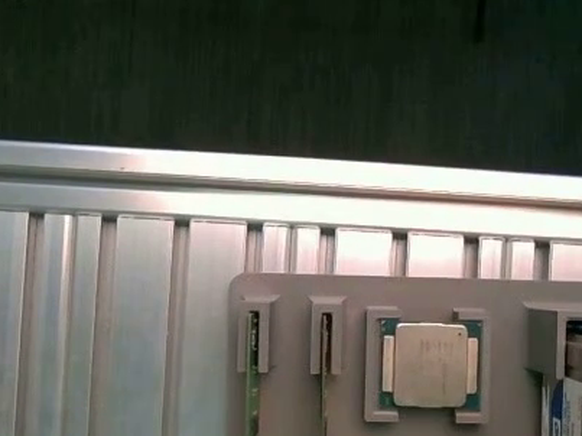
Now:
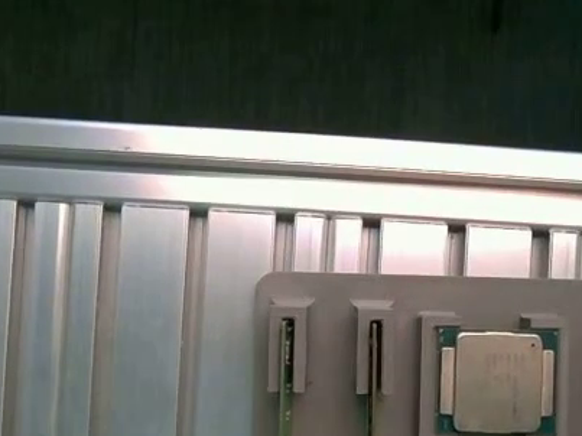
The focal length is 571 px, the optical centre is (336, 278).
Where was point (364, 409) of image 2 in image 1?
[316, 387]
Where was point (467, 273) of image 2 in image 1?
[408, 274]
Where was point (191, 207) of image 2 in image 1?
[175, 218]
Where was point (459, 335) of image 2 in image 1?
[398, 326]
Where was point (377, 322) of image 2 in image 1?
[327, 314]
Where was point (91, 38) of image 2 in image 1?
[90, 48]
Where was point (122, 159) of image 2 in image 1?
[118, 177]
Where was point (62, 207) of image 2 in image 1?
[67, 218]
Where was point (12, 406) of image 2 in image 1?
[24, 386]
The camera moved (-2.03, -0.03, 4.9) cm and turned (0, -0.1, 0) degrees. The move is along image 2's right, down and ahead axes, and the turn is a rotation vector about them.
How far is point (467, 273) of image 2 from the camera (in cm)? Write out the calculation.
Match in image 1: (408, 274)
Lens distortion: small
Corrected for the turn = (408, 274) rotated by (0, 0.1, 0) degrees = (409, 274)
Parallax in x = 409 - 467 = -58 px
Pixels from centre = 409 - 336 = 73 px
Depth = (focal length * move right - pixels from centre * move ahead) / parallax = (571 * (-2.03) - 73 * 4.9) / (-58) = (-1159.13 - 357.7) / (-58) = -1516.83 / (-58) = 26.2 cm
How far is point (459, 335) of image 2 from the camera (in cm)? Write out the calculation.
Match in image 1: (398, 326)
Lens distortion: small
Corrected for the turn = (398, 326) rotated by (0, 0.1, 0) degrees = (399, 326)
Parallax in x = 399 - 459 = -60 px
Pixels from centre = 399 - 336 = 63 px
Depth = (focal length * move right - pixels from centre * move ahead) / parallax = (571 * (-2.03) - 63 * 4.9) / (-60) = (-1159.13 - 308.7) / (-60) = -1467.83 / (-60) = 24.5 cm
